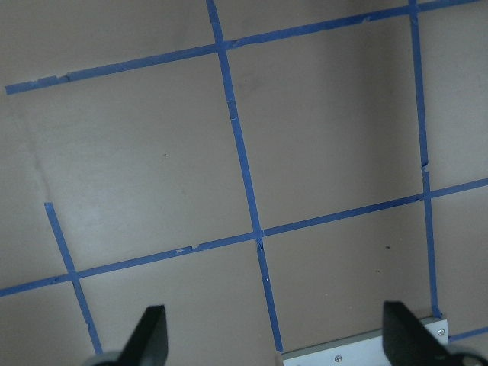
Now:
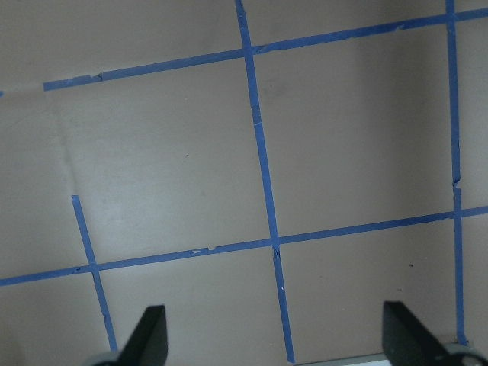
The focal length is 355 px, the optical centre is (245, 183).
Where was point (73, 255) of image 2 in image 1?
[50, 264]
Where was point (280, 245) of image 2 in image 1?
[263, 238]
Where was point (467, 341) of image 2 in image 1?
[441, 314]
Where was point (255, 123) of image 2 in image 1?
[232, 118]
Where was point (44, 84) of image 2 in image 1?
[7, 87]
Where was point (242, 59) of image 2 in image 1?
[216, 54]
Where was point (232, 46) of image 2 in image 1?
[205, 42]
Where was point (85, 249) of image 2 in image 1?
[63, 258]
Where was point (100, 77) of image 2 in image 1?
[67, 77]
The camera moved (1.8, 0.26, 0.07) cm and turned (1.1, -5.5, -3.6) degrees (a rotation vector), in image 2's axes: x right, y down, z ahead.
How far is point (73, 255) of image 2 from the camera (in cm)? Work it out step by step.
Match in image 1: (50, 264)
Lens distortion: small
With the camera's turn undone = (50, 264) rotated by (-1.1, 5.5, 3.6) degrees = (87, 256)
Shift in x = 87 − 73 = 14 px
Pixels from centre = 87 − 245 = -158 px
Depth = (focal length × move right − pixels from centre × move ahead) / shift = (355 × 1.8 − (-158) × 0.07) / 14 = (639 − (-11.06)) / 14 = 650.06 / 14 = 46.4 cm
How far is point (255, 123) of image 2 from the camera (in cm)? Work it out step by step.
Match in image 1: (232, 118)
Lens distortion: small
With the camera's turn undone = (232, 118) rotated by (-1.1, 5.5, 3.6) degrees = (270, 125)
Shift in x = 270 − 255 = 15 px
Pixels from centre = 270 − 245 = 25 px
Depth = (focal length × move right − pixels from centre × move ahead) / shift = (355 × 1.8 − 25 × 0.07) / 15 = (639 − 1.75) / 15 = 637.25 / 15 = 42.5 cm
